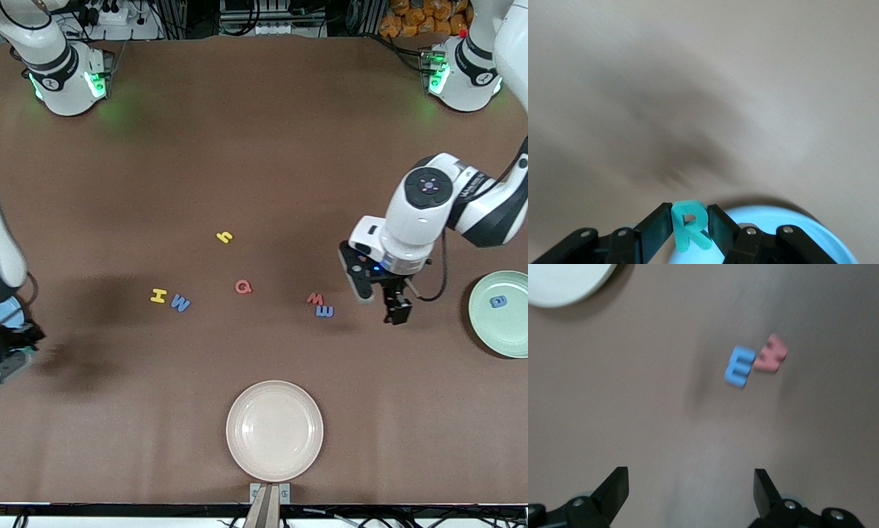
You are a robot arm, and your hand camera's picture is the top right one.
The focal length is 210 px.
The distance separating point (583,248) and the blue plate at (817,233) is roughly 20.5 cm.
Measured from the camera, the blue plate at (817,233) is 20.7 cm away.
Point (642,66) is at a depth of 21.3 cm.
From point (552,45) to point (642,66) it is 9.7 cm.
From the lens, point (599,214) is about 23.6 cm away.
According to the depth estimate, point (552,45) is 21.6 cm from the camera.
